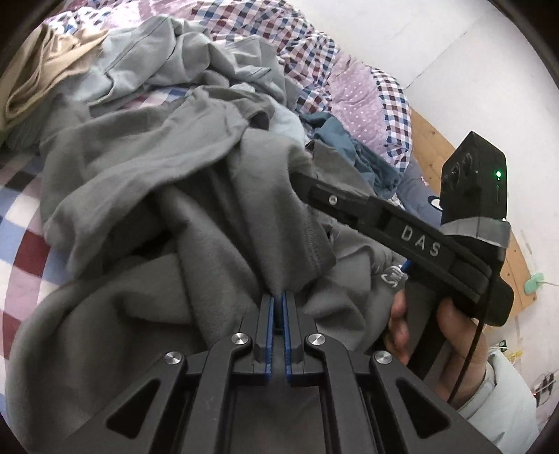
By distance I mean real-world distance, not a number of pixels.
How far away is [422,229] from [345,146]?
0.345 meters

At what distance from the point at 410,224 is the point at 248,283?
87mm

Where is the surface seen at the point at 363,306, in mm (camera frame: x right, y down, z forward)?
(64, 45, 141)

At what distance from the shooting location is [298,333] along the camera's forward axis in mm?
83

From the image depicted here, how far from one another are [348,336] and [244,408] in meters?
0.076

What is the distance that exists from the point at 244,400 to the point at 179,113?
234 millimetres

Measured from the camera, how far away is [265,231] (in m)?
0.117

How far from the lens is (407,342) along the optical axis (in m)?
0.117

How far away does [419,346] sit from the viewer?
112 mm

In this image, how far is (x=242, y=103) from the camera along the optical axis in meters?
0.235

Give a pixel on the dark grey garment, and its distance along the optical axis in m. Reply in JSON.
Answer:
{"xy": [146, 195], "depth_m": 0.094}

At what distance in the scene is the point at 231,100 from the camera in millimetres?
243

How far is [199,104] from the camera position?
17.5 centimetres

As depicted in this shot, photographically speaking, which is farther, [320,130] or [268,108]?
[320,130]

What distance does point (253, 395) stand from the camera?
0.303 ft

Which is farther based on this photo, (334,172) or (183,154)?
(334,172)

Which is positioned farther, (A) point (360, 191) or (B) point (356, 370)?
(A) point (360, 191)

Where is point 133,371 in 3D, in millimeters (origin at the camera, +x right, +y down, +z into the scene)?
(-70, 64, 75)
